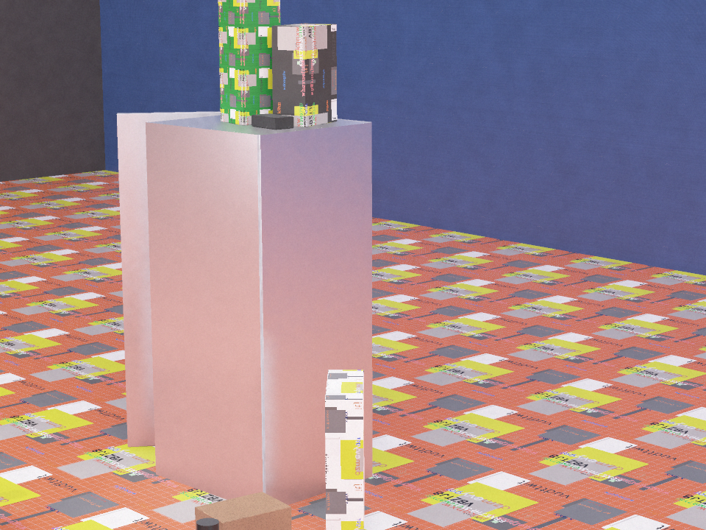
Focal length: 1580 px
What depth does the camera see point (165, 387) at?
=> ~260 centimetres
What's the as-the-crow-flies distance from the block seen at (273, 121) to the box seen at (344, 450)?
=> ~52 centimetres
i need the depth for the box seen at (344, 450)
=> ~227 centimetres
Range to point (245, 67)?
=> ~247 centimetres
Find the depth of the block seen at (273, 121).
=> ~242 centimetres
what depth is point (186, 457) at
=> ~258 centimetres
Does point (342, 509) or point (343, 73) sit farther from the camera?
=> point (343, 73)
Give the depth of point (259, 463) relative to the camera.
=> ~245 centimetres
